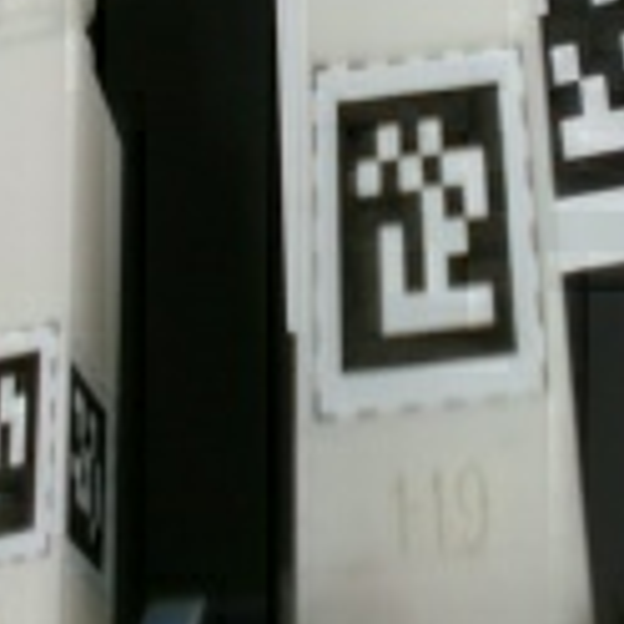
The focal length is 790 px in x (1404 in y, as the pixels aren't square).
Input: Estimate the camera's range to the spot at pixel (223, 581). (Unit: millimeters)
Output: Depth: 176 millimeters.
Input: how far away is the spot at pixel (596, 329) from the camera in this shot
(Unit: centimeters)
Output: I'd say 17.7 centimeters.
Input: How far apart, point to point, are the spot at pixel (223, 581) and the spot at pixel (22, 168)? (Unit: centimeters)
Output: About 6.4 centimeters.
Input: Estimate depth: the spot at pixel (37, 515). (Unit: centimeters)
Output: Depth: 15.3 centimeters.
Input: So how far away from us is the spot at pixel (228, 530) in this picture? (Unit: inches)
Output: 7.0 inches or so.
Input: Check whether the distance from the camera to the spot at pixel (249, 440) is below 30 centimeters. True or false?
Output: True
